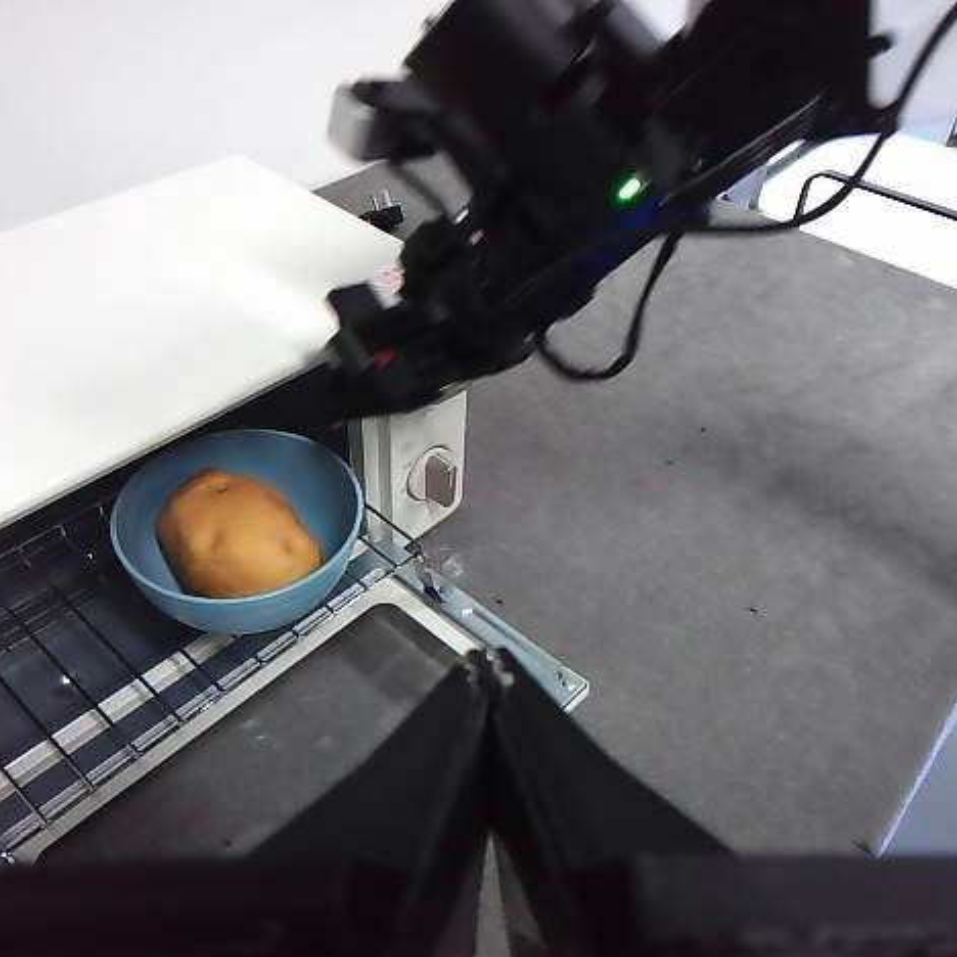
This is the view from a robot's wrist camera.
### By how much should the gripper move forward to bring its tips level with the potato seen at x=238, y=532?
Approx. 31.8 cm.

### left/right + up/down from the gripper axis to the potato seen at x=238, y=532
It's 12.4 cm left and 10.8 cm down.

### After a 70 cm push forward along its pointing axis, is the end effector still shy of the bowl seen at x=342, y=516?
no

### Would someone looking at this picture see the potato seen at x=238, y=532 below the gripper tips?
No.

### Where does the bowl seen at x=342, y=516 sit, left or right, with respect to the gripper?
Hmm, left.

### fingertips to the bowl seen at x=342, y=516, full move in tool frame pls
It's 8.0 cm left, 11.8 cm down and 36.5 cm forward in the gripper's frame.

